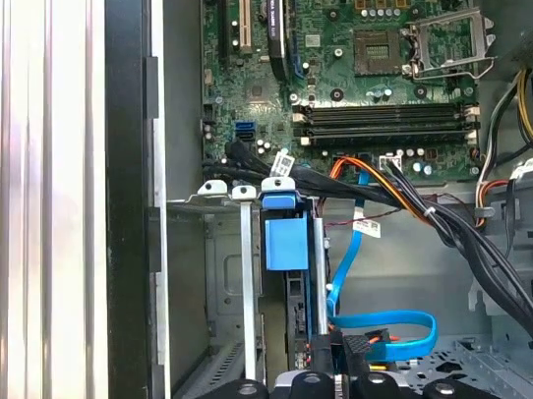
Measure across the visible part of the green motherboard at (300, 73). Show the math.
Actual span: about 22.4 cm
Edge pixels: (204, 73), (458, 73)
Span in pixels = 458 - 204 = 254 px
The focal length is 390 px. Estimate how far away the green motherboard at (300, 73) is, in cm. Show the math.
Distance from the camera = focal length * actual span / span in pixels = 390 * 22.4 / 254 = 34.4 cm
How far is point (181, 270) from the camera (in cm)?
28.2
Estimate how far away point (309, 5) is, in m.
0.354
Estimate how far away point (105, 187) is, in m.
0.185
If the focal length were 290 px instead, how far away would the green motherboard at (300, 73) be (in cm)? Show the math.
Distance from the camera = focal length * actual span / span in pixels = 290 * 22.4 / 254 = 25.6 cm
